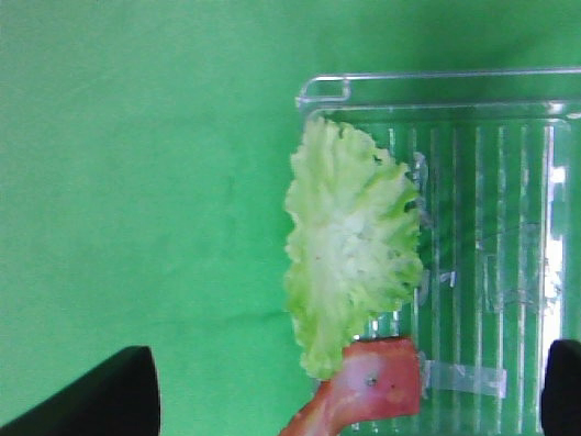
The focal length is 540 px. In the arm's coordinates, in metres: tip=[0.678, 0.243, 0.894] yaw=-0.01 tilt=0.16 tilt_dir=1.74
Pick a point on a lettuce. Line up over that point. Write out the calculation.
Lettuce: at (355, 269)
Where the gripper would land: (352, 241)
Error right in the picture ≈ 0.002 m
Error up in the picture ≈ -0.015 m
Picture right, in the arm's axes = (cos(yaw), sin(yaw)) = (cos(-0.01), sin(-0.01)) = (1.000, -0.010)
Picture up, in the arm's axes = (-sin(yaw), cos(yaw)) = (0.010, 1.000)
Move = error right × picture right + error up × picture up = 0.002 × (1.000, -0.010) + (-0.015) × (0.010, 1.000) = (0.002, -0.015) m
Target = tip + move = (0.678, 0.243) + (0.002, -0.015) = (0.680, 0.228) m
Length of the move = √(0.002² + (-0.015)²) = 0.015 m
Already lined up (within 0.02 m)? 0.015 < 0.02, so yes
